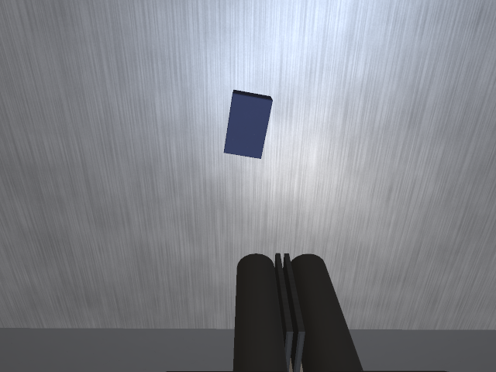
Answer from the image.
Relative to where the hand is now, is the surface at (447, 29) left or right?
right
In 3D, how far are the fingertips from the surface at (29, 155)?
22.4 cm
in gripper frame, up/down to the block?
up by 0.8 cm
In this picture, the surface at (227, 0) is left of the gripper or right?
left
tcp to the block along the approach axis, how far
12.8 cm
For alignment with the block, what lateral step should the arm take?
left by 0.8 cm
